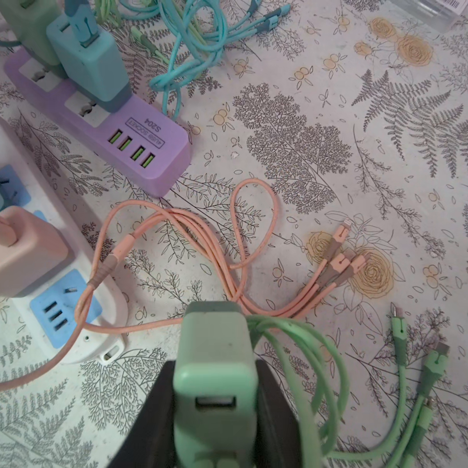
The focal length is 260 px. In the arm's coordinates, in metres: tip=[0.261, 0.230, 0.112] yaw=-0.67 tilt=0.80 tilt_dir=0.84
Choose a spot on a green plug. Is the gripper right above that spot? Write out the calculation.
Green plug: at (211, 343)
Going straight down, the gripper lands at: (213, 377)
Offset right in the picture ≈ 0.000 m
Offset up in the picture ≈ 0.011 m
Picture right, in the arm's axes = (cos(yaw), sin(yaw)) = (cos(-0.67), sin(-0.67)) = (0.784, -0.621)
Picture up, in the arm's axes = (-sin(yaw), cos(yaw)) = (0.621, 0.784)
Move = offset right · picture right + offset up · picture up = 0.000 · (0.784, -0.621) + 0.011 · (0.621, 0.784) = (0.007, 0.009) m
Target = tip + move = (0.261, 0.230) + (0.007, 0.009) = (0.268, 0.239) m
Distance to move = √(0.007² + 0.009²) = 0.011 m
Lined up (within 0.02 m)? 0.011 < 0.02, so yes
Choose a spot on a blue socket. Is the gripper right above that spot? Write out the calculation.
Blue socket: at (65, 309)
Going straight down, the gripper lands at: (213, 377)
Offset right in the picture ≈ -0.089 m
Offset up in the picture ≈ 0.027 m
Picture right, in the arm's axes = (cos(yaw), sin(yaw)) = (cos(-0.67), sin(-0.67)) = (0.784, -0.621)
Picture up, in the arm's axes = (-sin(yaw), cos(yaw)) = (0.621, 0.784)
Move = offset right · picture right + offset up · picture up = -0.089 · (0.784, -0.621) + 0.027 · (0.621, 0.784) = (-0.053, 0.076) m
Target = tip + move = (0.261, 0.230) + (-0.053, 0.076) = (0.208, 0.306) m
Distance to move = √((-0.053)² + 0.076²) = 0.093 m
Lined up (within 0.02 m)? 0.093 ≥ 0.02, so no
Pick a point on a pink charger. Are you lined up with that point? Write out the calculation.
Pink charger: at (8, 259)
Going straight down, the gripper lands at: (213, 377)
Offset right in the picture ≈ -0.099 m
Offset up in the picture ≈ 0.046 m
Picture right, in the arm's axes = (cos(yaw), sin(yaw)) = (cos(-0.67), sin(-0.67)) = (0.784, -0.621)
Picture up, in the arm's axes = (-sin(yaw), cos(yaw)) = (0.621, 0.784)
Move = offset right · picture right + offset up · picture up = -0.099 · (0.784, -0.621) + 0.046 · (0.621, 0.784) = (-0.049, 0.098) m
Target = tip + move = (0.261, 0.230) + (-0.049, 0.098) = (0.212, 0.328) m
Distance to move = √((-0.049)² + 0.098²) = 0.110 m
Lined up (within 0.02 m)? 0.110 ≥ 0.02, so no
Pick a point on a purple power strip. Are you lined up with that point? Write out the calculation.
Purple power strip: at (105, 122)
Going straight down, the gripper lands at: (213, 377)
Offset right in the picture ≈ -0.078 m
Offset up in the picture ≈ 0.154 m
Picture right, in the arm's axes = (cos(yaw), sin(yaw)) = (cos(-0.67), sin(-0.67)) = (0.784, -0.621)
Picture up, in the arm's axes = (-sin(yaw), cos(yaw)) = (0.621, 0.784)
Move = offset right · picture right + offset up · picture up = -0.078 · (0.784, -0.621) + 0.154 · (0.621, 0.784) = (0.034, 0.169) m
Target = tip + move = (0.261, 0.230) + (0.034, 0.169) = (0.295, 0.399) m
Distance to move = √(0.034² + 0.169²) = 0.172 m
Lined up (within 0.02 m)? 0.172 ≥ 0.02, so no
